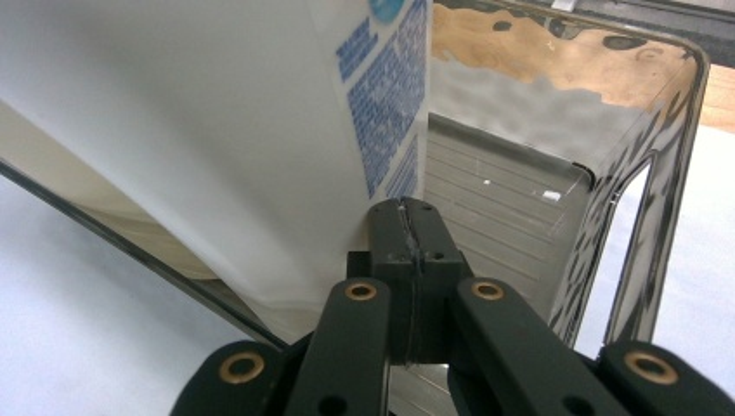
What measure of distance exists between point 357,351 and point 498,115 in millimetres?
170

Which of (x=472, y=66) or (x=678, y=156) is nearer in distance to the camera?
(x=678, y=156)

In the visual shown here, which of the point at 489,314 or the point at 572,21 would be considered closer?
the point at 489,314

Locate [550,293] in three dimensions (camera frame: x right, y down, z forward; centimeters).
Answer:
(8.1, 3.7, 16.4)

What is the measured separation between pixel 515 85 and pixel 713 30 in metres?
1.451

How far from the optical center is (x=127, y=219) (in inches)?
4.55

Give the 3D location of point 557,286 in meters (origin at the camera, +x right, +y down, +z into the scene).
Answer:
(0.084, 0.034, 0.165)

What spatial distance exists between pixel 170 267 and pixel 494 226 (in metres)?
0.141

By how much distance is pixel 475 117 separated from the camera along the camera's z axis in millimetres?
204

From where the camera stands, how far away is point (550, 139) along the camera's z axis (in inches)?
7.48

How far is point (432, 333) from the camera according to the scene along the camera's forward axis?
81 millimetres

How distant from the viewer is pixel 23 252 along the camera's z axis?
0.643 feet

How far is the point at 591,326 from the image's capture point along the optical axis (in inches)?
6.16

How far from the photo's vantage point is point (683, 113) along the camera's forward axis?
117 millimetres

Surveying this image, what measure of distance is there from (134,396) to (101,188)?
0.103 metres

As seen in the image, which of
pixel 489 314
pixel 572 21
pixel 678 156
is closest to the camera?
pixel 489 314

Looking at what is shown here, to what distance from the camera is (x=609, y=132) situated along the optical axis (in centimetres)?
16.9
